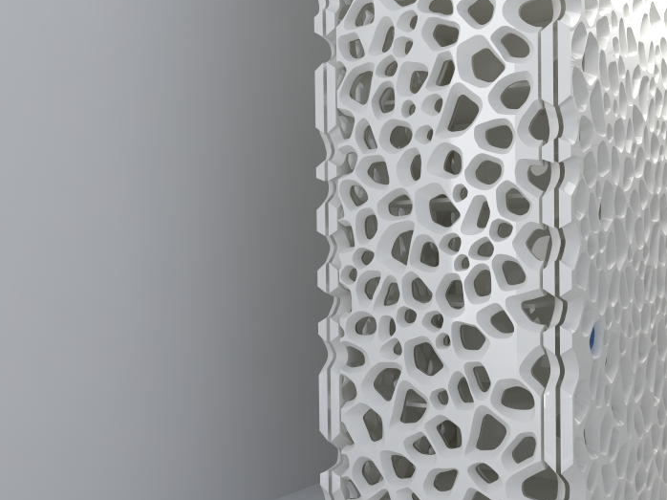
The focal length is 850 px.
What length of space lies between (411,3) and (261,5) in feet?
5.33

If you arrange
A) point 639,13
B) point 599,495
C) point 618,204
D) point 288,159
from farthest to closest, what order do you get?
point 288,159 → point 639,13 → point 618,204 → point 599,495

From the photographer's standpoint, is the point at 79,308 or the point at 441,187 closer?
the point at 441,187

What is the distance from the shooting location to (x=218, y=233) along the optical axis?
5.08 metres

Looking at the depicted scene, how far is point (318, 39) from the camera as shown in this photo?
5.99 m

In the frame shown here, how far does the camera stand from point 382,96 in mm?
4108

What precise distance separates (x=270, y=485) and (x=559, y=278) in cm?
271

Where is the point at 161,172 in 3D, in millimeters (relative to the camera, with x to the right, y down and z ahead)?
(-956, -431, 4700)

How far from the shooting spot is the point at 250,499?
5285 millimetres

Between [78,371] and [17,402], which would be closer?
[17,402]

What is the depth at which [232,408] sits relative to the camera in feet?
16.9

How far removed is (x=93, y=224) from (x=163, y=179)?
571 millimetres

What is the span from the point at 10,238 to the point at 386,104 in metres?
1.89

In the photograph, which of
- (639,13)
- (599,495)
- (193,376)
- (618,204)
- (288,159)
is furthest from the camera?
(288,159)

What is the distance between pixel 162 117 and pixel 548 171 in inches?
83.3

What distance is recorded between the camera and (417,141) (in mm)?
3871

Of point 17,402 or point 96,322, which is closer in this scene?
point 17,402

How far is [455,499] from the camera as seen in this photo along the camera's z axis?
3.76 metres

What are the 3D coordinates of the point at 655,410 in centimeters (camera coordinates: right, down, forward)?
(171, 85, 455)

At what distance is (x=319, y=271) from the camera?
4170 mm

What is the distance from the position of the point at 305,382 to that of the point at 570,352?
2622 mm

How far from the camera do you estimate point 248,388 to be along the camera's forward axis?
208 inches

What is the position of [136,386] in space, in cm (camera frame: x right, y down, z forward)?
(-106, 74, 451)
